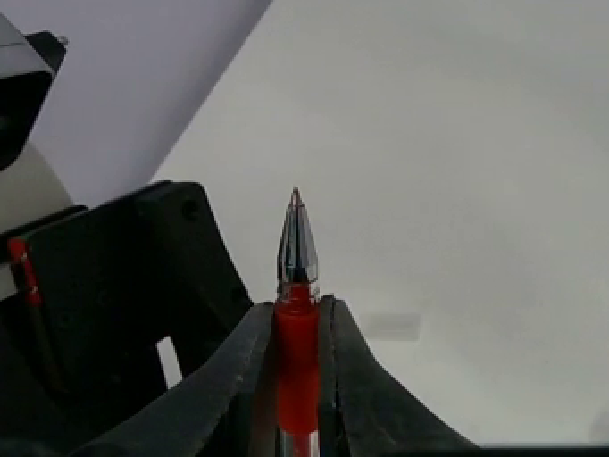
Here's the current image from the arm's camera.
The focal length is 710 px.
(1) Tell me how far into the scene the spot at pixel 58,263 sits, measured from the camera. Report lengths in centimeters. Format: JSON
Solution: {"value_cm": 19.9}
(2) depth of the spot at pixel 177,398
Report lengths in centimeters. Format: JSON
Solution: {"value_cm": 9.4}
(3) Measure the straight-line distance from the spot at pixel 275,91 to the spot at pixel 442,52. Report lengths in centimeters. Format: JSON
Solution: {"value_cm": 16.8}
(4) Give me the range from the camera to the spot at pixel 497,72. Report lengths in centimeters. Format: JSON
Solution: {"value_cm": 45.5}
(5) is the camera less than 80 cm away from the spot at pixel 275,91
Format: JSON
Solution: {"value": true}
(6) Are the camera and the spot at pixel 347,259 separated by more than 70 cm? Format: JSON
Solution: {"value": false}
